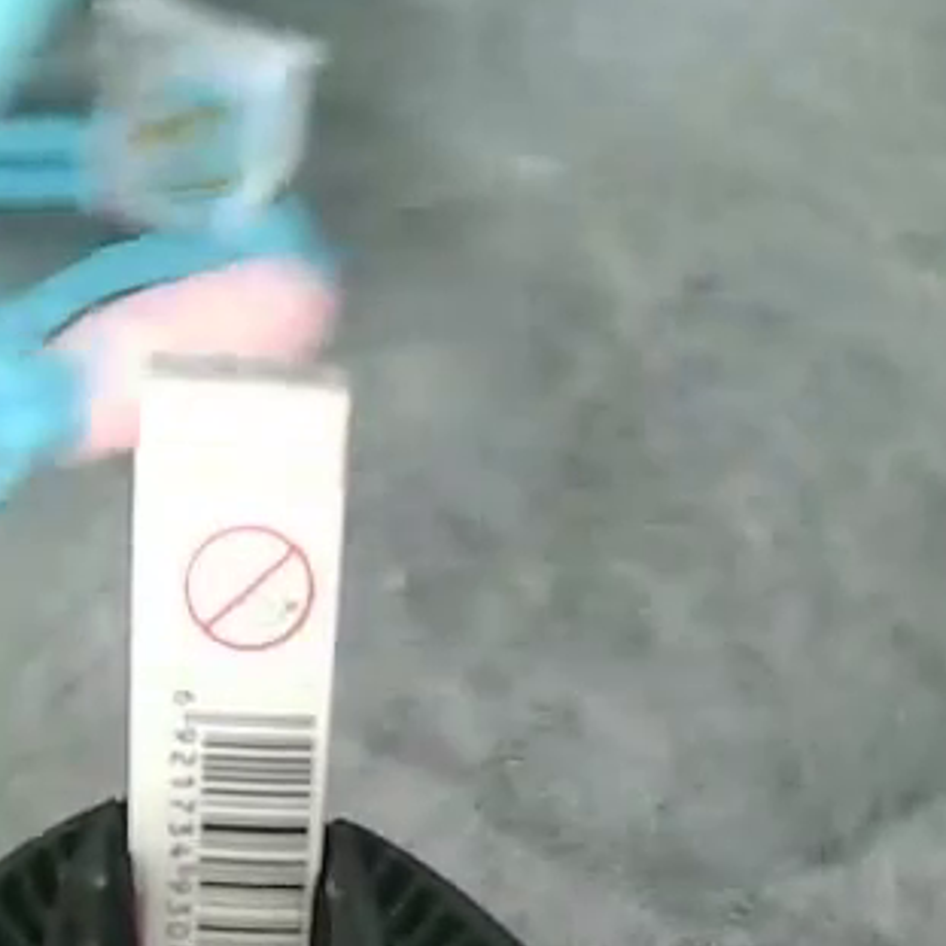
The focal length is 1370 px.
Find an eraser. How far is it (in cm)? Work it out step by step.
Position in the image: (232, 676)
Edge pixels: (129, 711), (330, 722)
Span in pixels = sqrt((330 - 129)^2 + (722 - 711)^2) = 201 px
Real span: about 1.8 cm
Depth = focal length * real span / span in pixels = 1370 * 1.8 / 201 = 12.3 cm
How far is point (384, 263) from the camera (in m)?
0.200
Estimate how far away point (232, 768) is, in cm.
12.2
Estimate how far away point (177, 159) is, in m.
0.196
